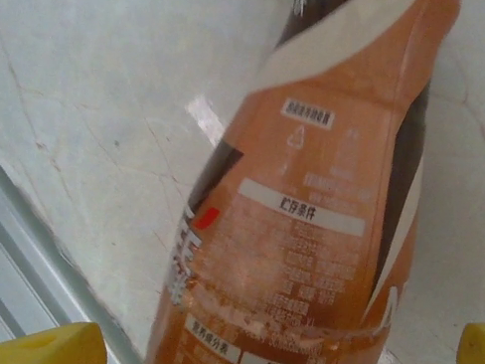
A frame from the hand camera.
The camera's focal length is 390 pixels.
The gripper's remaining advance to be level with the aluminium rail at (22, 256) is 2.8 in.
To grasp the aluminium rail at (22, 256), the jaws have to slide left.
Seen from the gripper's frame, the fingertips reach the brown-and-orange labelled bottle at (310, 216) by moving 0.2 in right, 1.5 in up and 0.2 in back.
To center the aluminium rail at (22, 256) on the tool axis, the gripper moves 4.4 in left and 1.0 in down.
